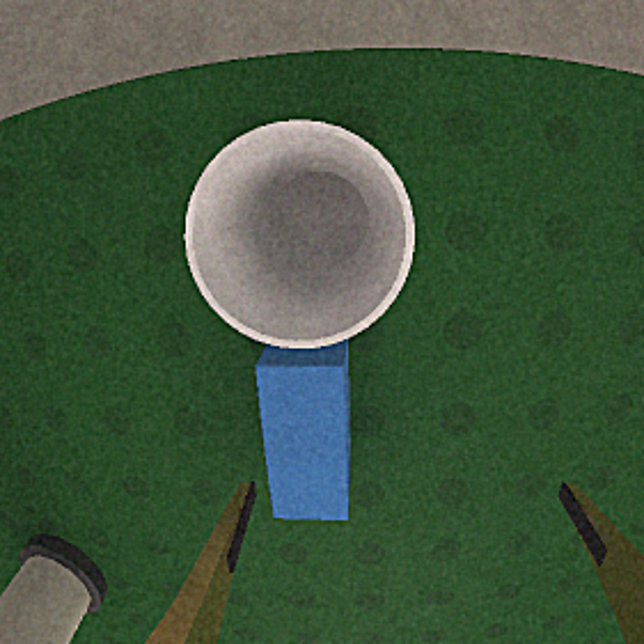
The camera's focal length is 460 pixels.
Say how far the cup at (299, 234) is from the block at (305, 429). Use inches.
Roughly 4.0 in.

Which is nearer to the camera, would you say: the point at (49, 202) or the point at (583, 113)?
Going with the point at (583, 113).

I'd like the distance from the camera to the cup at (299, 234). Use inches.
The cup at (299, 234) sits about 9.5 in away.

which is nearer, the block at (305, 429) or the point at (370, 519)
The block at (305, 429) is closer to the camera.

